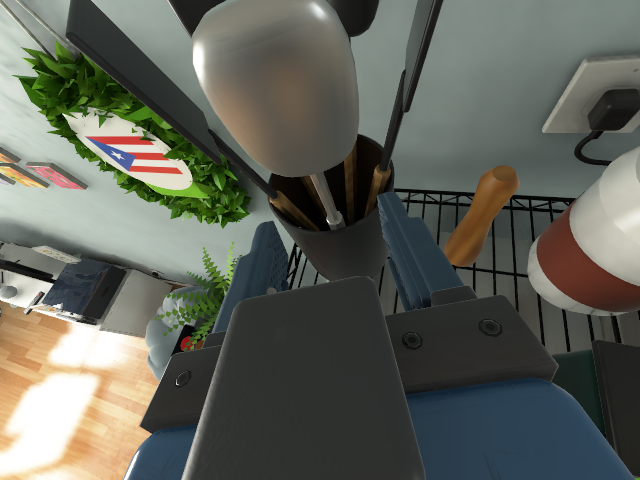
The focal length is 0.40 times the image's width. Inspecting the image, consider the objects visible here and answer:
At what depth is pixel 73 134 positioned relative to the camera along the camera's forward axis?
48.3 centimetres

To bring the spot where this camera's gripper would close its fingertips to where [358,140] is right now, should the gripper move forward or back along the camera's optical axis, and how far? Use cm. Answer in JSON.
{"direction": "forward", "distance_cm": 12.1}

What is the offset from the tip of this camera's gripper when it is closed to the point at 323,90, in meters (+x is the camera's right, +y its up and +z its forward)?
(-0.004, 0.044, -0.065)

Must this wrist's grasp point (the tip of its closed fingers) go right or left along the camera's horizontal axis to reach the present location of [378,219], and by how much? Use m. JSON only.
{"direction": "right", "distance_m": 0.047}

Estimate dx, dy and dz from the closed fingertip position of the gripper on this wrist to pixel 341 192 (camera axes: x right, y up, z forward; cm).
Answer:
(2.4, 5.8, 21.0)

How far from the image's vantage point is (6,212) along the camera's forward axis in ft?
4.718

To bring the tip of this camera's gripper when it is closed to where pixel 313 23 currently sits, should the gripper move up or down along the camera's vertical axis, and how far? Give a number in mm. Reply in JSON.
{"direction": "up", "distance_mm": 53}

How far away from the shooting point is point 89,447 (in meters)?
1.857

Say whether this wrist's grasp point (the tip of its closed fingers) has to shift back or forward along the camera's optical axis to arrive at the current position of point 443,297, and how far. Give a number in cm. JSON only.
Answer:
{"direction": "back", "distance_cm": 7.7}

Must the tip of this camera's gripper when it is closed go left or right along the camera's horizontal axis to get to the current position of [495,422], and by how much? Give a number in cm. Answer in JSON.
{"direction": "right", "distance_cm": 2.5}

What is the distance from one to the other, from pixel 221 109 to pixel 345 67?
45 mm

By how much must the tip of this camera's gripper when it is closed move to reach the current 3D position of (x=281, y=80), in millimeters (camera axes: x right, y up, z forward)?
(-18, 43, -73)

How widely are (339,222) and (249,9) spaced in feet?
0.533

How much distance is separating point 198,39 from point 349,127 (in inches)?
2.45

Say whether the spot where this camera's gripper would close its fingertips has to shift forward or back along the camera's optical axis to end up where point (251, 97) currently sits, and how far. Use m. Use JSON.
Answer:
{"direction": "back", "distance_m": 0.068}

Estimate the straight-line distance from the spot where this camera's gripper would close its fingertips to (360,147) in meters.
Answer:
0.162

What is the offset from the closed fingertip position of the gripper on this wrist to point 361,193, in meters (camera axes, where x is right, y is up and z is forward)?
(0.050, 0.055, 0.201)

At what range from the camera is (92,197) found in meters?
0.916

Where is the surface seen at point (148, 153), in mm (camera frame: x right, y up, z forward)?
(-311, 157, 489)

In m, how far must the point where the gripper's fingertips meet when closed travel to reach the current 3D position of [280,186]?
0.152
